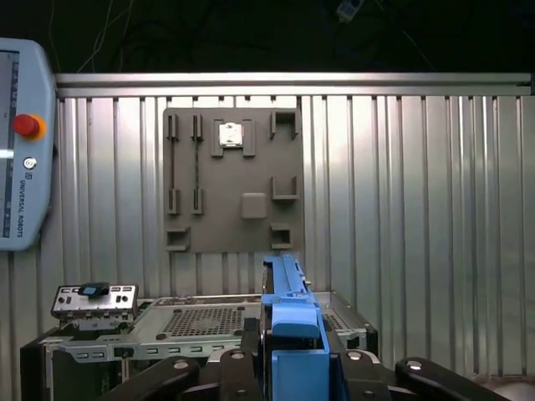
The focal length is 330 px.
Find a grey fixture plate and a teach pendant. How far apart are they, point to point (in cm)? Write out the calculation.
Grey fixture plate: pixel (234, 180), depth ≈ 49.6 cm
Teach pendant: pixel (21, 142), depth ≈ 45.4 cm
Difference in the image plane ≈ 29.7 cm
Depth difference = 49.6 - 45.4 = 4.2 cm
Total distance = √(difference in the image plane² + depth difference²) = √(29.7² + 4.2²) = 30.0 cm
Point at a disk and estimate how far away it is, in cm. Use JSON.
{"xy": [284, 287], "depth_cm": 16.4}
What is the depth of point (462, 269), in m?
0.527
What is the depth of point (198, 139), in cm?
49.0
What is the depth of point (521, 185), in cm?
53.4
